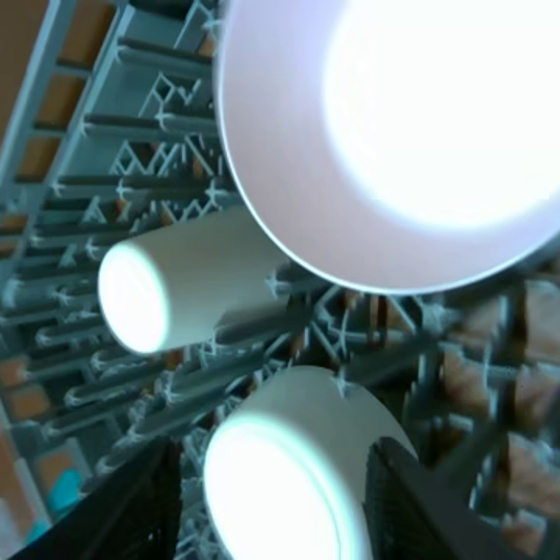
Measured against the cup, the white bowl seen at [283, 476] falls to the right in the image.
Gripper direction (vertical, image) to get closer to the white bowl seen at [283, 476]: down.
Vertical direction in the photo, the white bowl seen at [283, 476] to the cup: up.
